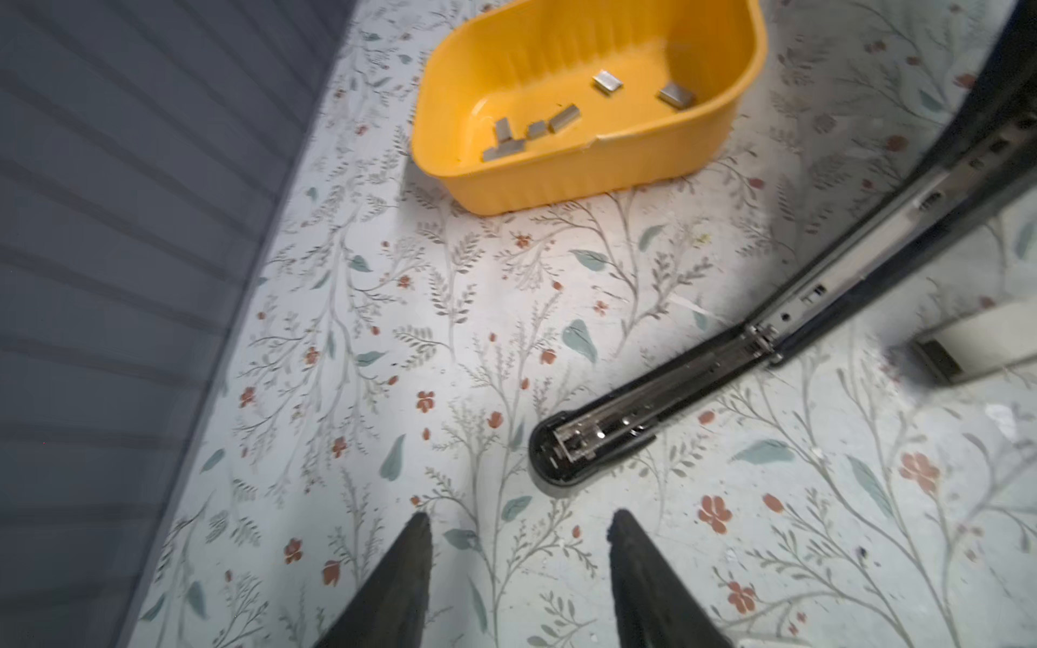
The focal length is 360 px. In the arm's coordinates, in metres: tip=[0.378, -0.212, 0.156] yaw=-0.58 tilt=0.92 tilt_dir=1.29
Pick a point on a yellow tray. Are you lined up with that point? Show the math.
Yellow tray: at (516, 63)
Where the gripper would land, going straight down: (604, 507)
Gap right in the picture ≈ -0.041 m
Gap up in the picture ≈ 0.357 m
Picture right, in the arm's axes = (cos(yaw), sin(yaw)) = (cos(-0.58), sin(-0.58)) = (0.836, -0.548)
Picture up, in the arm's axes = (-sin(yaw), cos(yaw)) = (0.548, 0.836)
Move = gap right × picture right + gap up × picture up = -0.041 × (0.836, -0.548) + 0.357 × (0.548, 0.836) = (0.161, 0.321) m
Target = tip + move = (0.378, -0.212) + (0.161, 0.321) = (0.539, 0.109) m
Distance to move = √(0.161² + 0.321²) = 0.359 m
Lined up (within 0.02 m)? 0.359 ≥ 0.02, so no
